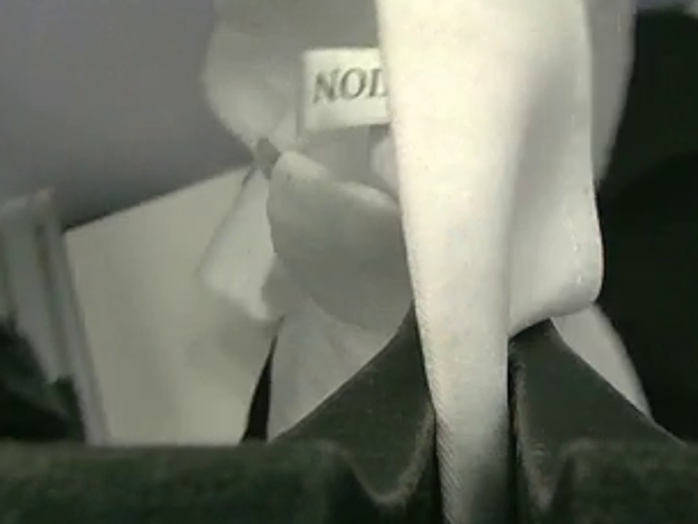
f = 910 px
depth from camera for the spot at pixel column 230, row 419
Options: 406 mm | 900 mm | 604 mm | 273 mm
604 mm
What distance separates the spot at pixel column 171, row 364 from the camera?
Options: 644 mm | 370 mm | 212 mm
644 mm
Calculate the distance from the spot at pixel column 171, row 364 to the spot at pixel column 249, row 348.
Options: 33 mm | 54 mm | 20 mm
54 mm
